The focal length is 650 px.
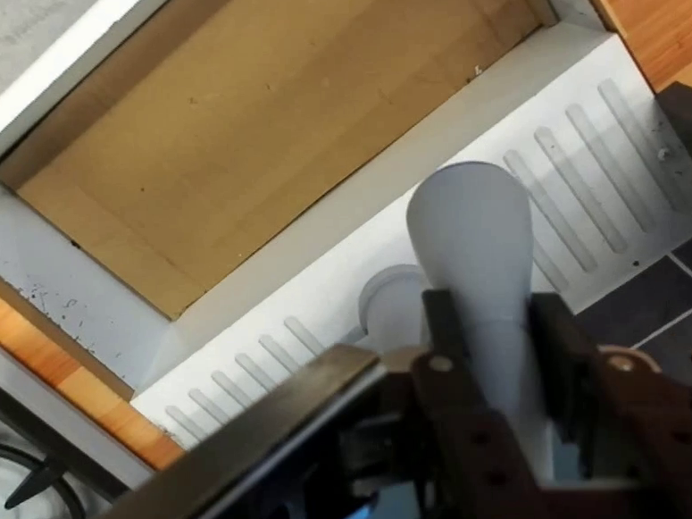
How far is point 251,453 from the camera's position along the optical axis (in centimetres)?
9.7

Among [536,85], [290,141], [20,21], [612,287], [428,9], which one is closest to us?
[536,85]

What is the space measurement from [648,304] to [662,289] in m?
0.010

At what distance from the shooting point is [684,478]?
0.084m

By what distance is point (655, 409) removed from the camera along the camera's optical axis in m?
0.101

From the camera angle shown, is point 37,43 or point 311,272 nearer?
point 311,272

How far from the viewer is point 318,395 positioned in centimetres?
11.2

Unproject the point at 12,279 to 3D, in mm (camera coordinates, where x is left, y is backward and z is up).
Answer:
(184, -377, -11)

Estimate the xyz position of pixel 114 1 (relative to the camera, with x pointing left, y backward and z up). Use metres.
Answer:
(0.106, -0.311, 0.119)

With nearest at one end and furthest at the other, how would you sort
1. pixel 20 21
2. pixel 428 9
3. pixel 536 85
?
1. pixel 536 85
2. pixel 428 9
3. pixel 20 21

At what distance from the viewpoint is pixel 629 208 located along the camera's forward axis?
0.327 meters

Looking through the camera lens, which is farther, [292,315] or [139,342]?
[139,342]

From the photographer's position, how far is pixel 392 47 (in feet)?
1.280

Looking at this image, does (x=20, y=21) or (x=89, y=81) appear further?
(x=20, y=21)

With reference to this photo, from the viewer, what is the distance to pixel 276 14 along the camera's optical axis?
1.249 ft

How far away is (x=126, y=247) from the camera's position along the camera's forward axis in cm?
44.6

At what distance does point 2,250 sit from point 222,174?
5.17 inches

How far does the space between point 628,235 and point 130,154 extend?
297mm

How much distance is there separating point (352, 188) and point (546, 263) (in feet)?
0.421

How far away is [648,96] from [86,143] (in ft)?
1.055

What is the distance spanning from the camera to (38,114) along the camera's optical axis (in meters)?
0.388

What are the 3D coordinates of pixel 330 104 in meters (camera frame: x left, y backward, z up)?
(0.009, -0.404, 0.095)

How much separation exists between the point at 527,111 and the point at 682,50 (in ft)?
0.246
